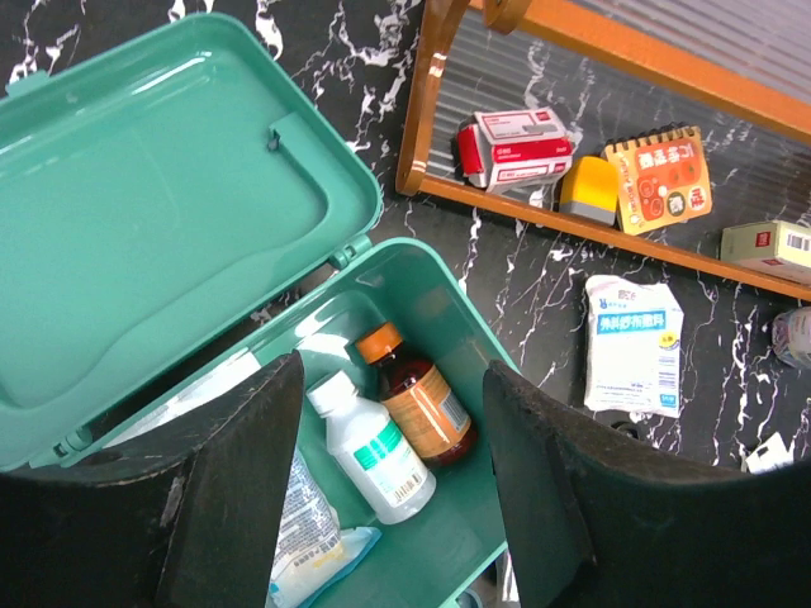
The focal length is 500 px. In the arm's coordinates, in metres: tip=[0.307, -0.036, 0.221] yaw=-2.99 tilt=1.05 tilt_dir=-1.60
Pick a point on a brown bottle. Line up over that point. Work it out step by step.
Brown bottle: pixel (421, 402)
Spot straight below the gripper: (302, 377)
Gap right in the image ≈ 0.069 m
Gap up in the image ≈ -0.016 m
Image right, in the arm's axes = (cos(yaw), sin(yaw)) = (cos(-2.99), sin(-2.99)) = (-0.989, -0.151)
Image up, in the arm's axes = (-sin(yaw), cos(yaw)) = (0.151, -0.989)
Move = gap right * image right + gap up * image up = 0.069 * (-0.989, -0.151) + (-0.016) * (0.151, -0.989) = (-0.071, 0.005) m
Target = tip + move = (0.307, -0.036) + (-0.071, 0.005) = (0.236, -0.031) m
Distance to move = sqrt((-0.071)^2 + 0.005^2) = 0.071 m
Lined up before moving (within 0.02 m)? 0.071 >= 0.02, so no
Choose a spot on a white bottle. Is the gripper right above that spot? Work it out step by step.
White bottle: pixel (368, 443)
Spot straight below the gripper: (302, 377)
Gap right in the image ≈ 0.035 m
Gap up in the image ≈ -0.041 m
Image right, in the arm's axes = (cos(yaw), sin(yaw)) = (cos(-2.99), sin(-2.99)) = (-0.989, -0.151)
Image up, in the arm's axes = (-sin(yaw), cos(yaw)) = (0.151, -0.989)
Move = gap right * image right + gap up * image up = 0.035 * (-0.989, -0.151) + (-0.041) * (0.151, -0.989) = (-0.041, 0.035) m
Target = tip + move = (0.307, -0.036) + (-0.041, 0.035) = (0.266, -0.001) m
Distance to move = sqrt((-0.041)^2 + 0.035^2) = 0.054 m
Lined up (within 0.02 m)? 0.054 >= 0.02, so no
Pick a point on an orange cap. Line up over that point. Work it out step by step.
Orange cap: pixel (378, 342)
Spot straight below the gripper: (302, 377)
Gap right in the image ≈ 0.043 m
Gap up in the image ≈ 0.022 m
Image right, in the arm's axes = (cos(yaw), sin(yaw)) = (cos(-2.99), sin(-2.99)) = (-0.989, -0.151)
Image up, in the arm's axes = (-sin(yaw), cos(yaw)) = (0.151, -0.989)
Move = gap right * image right + gap up * image up = 0.043 * (-0.989, -0.151) + 0.022 * (0.151, -0.989) = (-0.039, -0.028) m
Target = tip + move = (0.307, -0.036) + (-0.039, -0.028) = (0.268, -0.064) m
Distance to move = sqrt((-0.039)^2 + (-0.028)^2) = 0.048 m
Lined up before moving (within 0.02 m)? 0.048 >= 0.02, so no
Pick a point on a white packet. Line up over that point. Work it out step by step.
White packet: pixel (635, 319)
Spot straight below the gripper: (302, 377)
Gap right in the image ≈ 0.267 m
Gap up in the image ≈ 0.049 m
Image right, in the arm's axes = (cos(yaw), sin(yaw)) = (cos(-2.99), sin(-2.99)) = (-0.989, -0.151)
Image up, in the arm's axes = (-sin(yaw), cos(yaw)) = (0.151, -0.989)
Move = gap right * image right + gap up * image up = 0.267 * (-0.989, -0.151) + 0.049 * (0.151, -0.989) = (-0.257, -0.089) m
Target = tip + move = (0.307, -0.036) + (-0.257, -0.089) = (0.050, -0.125) m
Distance to move = sqrt((-0.257)^2 + (-0.089)^2) = 0.272 m
Lined up before moving (within 0.02 m)? 0.272 >= 0.02, so no
